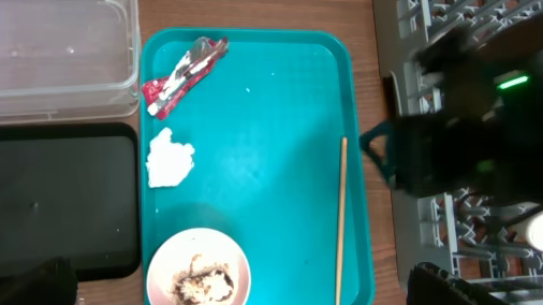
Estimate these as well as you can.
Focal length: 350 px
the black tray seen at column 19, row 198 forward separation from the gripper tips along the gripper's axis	29.0 cm
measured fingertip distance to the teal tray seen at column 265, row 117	41.3 cm
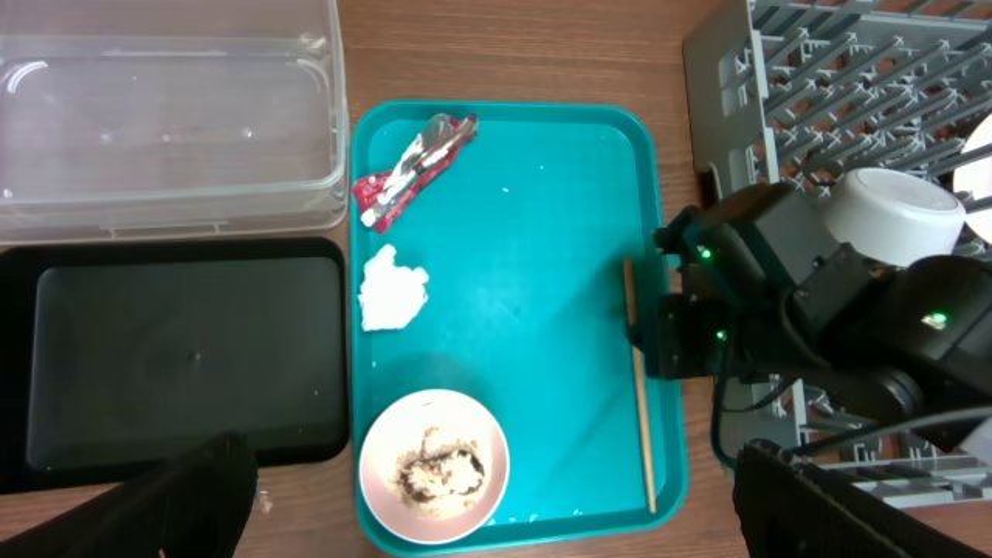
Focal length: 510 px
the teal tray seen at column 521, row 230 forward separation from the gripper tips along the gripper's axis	39.7 cm
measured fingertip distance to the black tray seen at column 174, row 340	43.5 cm
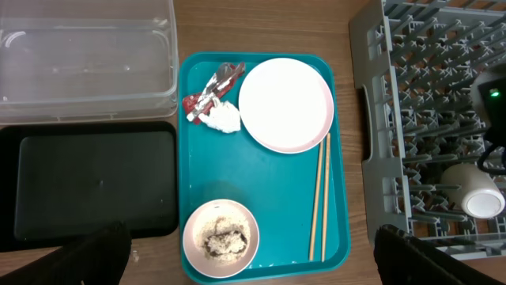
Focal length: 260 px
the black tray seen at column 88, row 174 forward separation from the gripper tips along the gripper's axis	29.2 cm
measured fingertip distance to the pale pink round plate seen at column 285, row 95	43.4 cm
